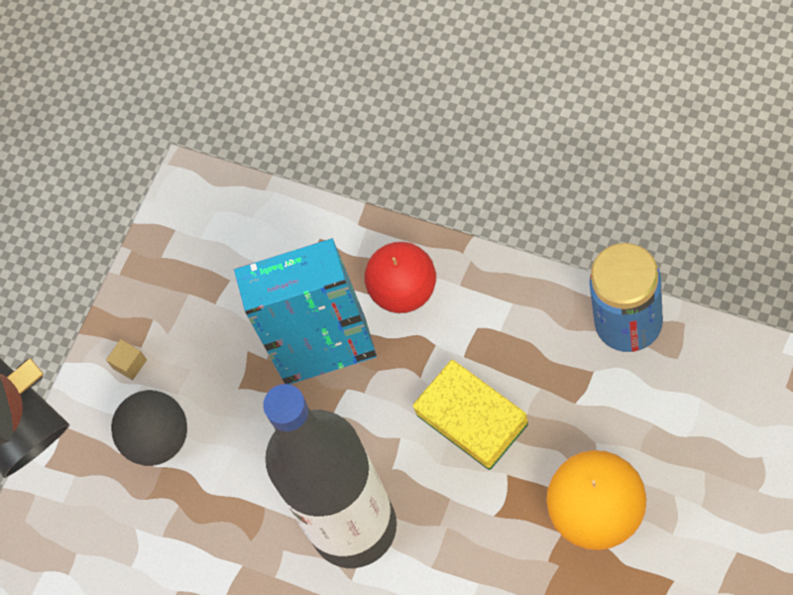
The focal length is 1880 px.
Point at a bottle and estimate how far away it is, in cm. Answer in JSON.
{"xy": [327, 481], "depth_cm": 142.5}
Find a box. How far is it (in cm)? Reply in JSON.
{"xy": [305, 311], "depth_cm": 156.1}
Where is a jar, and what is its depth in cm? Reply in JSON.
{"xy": [626, 297], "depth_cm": 155.1}
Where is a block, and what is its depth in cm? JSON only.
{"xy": [126, 359], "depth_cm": 169.1}
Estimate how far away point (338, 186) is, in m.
2.577
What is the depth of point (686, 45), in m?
2.587
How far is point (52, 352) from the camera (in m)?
2.540
